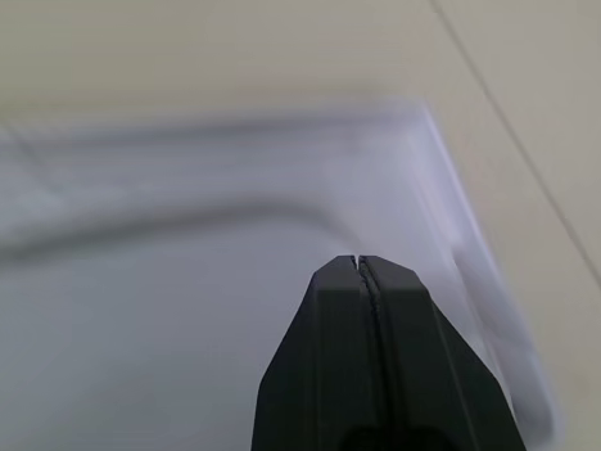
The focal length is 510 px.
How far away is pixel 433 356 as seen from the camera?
2.51 inches

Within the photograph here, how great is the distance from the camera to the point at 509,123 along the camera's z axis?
0.203m

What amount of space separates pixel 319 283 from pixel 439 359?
0.077ft

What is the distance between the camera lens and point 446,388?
0.197 feet

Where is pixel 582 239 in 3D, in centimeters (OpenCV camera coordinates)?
(11.1, 0.6, 19.6)

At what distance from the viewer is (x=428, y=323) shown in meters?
0.069

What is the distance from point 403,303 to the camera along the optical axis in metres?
0.071

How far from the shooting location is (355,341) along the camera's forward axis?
0.219ft

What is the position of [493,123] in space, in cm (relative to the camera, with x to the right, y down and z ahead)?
(7.6, -4.0, 19.8)

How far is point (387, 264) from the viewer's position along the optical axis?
91mm

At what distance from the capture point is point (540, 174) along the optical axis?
199 mm

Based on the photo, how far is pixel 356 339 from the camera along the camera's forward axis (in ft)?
0.219

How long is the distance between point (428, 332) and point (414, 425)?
0.049ft

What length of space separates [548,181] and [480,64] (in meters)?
0.056

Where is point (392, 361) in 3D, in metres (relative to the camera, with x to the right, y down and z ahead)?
(0.012, 0.017, 0.063)
